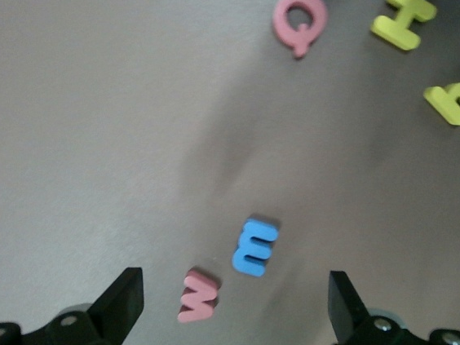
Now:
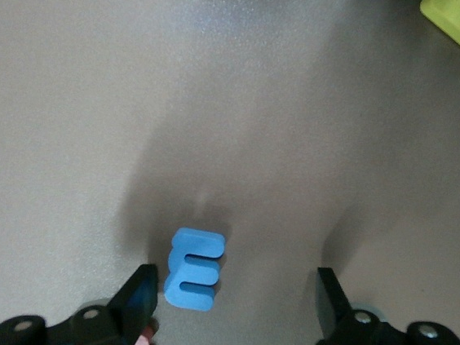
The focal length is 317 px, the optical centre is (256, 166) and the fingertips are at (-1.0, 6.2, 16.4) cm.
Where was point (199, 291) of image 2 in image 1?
[256, 262]
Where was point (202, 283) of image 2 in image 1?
[259, 257]
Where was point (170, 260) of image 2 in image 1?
[241, 239]
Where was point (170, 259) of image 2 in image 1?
[240, 239]
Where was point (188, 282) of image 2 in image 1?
[250, 255]
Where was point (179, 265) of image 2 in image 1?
[245, 243]
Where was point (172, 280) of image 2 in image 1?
[239, 253]
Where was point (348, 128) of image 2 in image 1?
[367, 166]
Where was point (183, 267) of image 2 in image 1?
[248, 245]
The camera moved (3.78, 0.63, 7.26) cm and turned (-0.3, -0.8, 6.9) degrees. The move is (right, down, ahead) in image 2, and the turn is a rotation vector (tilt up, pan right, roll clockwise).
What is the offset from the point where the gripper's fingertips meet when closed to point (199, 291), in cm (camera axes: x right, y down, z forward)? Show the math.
Same point in image 1: (256, 262)
Lens distortion: small
With the camera's turn undone = (256, 262) rotated by (0.3, 0.8, -6.9) degrees = (272, 259)
Disparity in x = 272 - 199 = 73 px
Pixels from centre = 272 - 256 = 16 px
Depth = (focal length · move right - pixels from centre · move ahead) / disparity = (317 · 3.78 - 16 · 7.26) / 73 = (1198.26 - 116.16) / 73 = 1082.1 / 73 = 14.8 cm
Right of the camera = (x - centre x) · depth / focal length = (199 - 256) · 14.8 / 317 = -2.7 cm
Down from the camera = (y - centre y) · depth / focal length = (291 - 166) · 14.8 / 317 = 5.8 cm
Offset = (right, down, depth) - fingertips = (-2.7, 5.8, 14.8) - (-1.0, 6.2, 16.4) = (-1.7, -0.4, -1.6) cm
If I closed now, would that point be between the fingertips? yes
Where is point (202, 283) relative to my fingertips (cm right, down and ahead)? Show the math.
Same point in image 1: (259, 257)
Lens distortion: small
With the camera's turn undone = (259, 257) rotated by (0.3, 0.8, -6.9) degrees = (274, 254)
Disparity in x = 274 - 202 = 72 px
Pixels from centre = 274 - 256 = 18 px
Depth = (focal length · move right - pixels from centre · move ahead) / disparity = (317 · 3.78 - 18 · 7.26) / 72 = (1198.26 - 130.68) / 72 = 1067.58 / 72 = 14.8 cm
Right of the camera = (x - centre x) · depth / focal length = (202 - 256) · 14.8 / 317 = -2.5 cm
Down from the camera = (y - centre y) · depth / focal length = (283 - 166) · 14.8 / 317 = 5.5 cm
Offset = (right, down, depth) - fingertips = (-2.5, 5.5, 14.8) - (-1.0, 6.2, 16.4) = (-1.5, -0.7, -1.6) cm
If I closed now, would that point be between the fingertips? yes
